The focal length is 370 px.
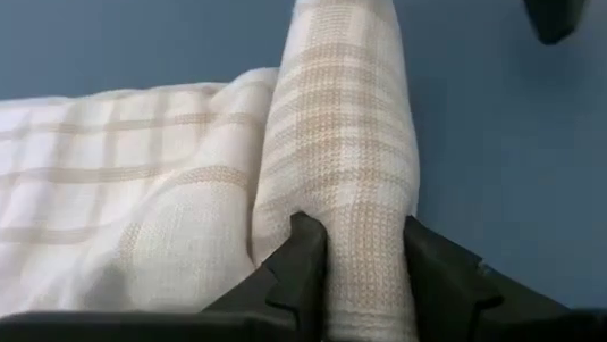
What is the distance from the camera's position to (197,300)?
0.358ft

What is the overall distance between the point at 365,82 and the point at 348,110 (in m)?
0.013

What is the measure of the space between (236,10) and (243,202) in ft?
0.398

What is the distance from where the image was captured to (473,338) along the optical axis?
57 mm

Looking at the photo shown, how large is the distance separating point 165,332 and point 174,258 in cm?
8.6

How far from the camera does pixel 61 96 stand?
0.602 ft

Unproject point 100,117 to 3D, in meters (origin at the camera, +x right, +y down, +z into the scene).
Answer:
(-0.093, -0.024, 0.173)

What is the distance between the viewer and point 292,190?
107 millimetres

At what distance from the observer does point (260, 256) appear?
0.366 feet

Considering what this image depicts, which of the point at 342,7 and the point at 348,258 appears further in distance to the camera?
the point at 342,7

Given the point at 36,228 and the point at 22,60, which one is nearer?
the point at 36,228

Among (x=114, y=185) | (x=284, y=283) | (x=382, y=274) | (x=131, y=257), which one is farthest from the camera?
(x=114, y=185)

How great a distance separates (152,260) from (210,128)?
0.064 m

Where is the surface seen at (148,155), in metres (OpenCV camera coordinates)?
(-0.066, -0.007, 0.161)

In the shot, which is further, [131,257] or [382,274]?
[131,257]

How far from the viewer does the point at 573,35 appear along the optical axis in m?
0.152

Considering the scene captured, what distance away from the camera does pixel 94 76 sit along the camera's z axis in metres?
0.187

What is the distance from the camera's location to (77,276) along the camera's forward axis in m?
0.128

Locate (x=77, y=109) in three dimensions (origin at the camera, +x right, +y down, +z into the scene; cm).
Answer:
(-10.5, -2.8, 17.6)

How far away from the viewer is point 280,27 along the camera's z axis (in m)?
0.189

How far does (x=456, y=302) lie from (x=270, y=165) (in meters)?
0.069

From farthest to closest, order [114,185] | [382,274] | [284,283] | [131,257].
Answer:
[114,185], [131,257], [382,274], [284,283]
